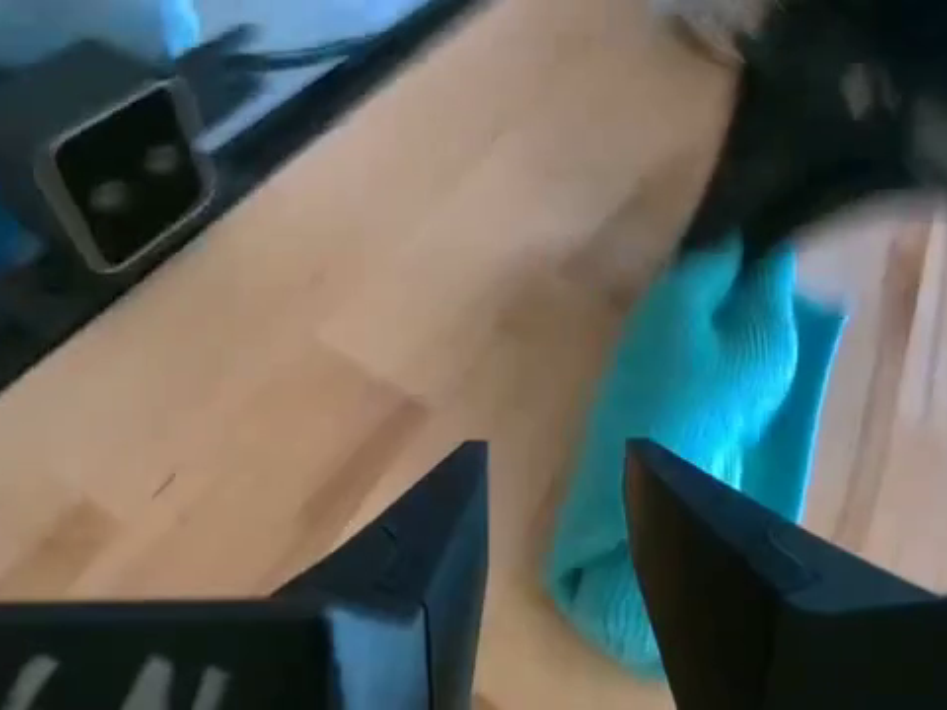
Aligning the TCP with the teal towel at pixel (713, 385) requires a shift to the right.
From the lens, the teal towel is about 17.6 centimetres away.
